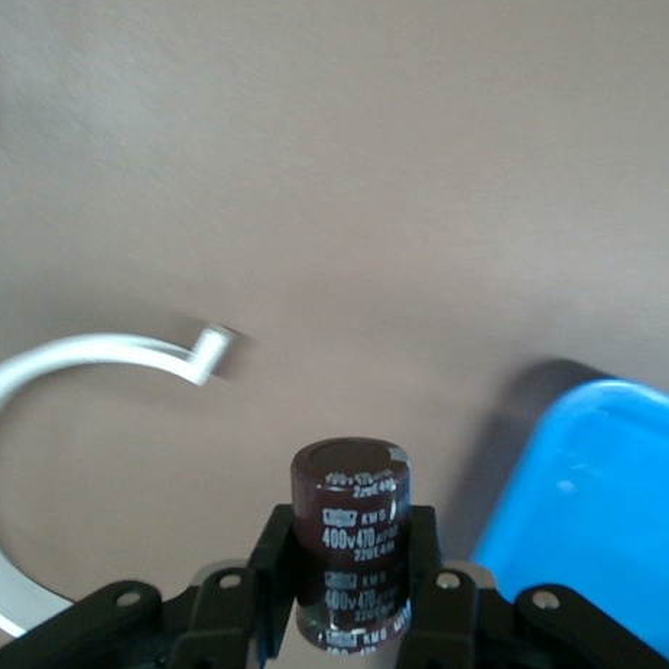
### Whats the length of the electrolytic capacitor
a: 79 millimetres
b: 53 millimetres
b: 53 millimetres

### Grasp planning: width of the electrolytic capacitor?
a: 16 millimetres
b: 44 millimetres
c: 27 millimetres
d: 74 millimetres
c: 27 millimetres

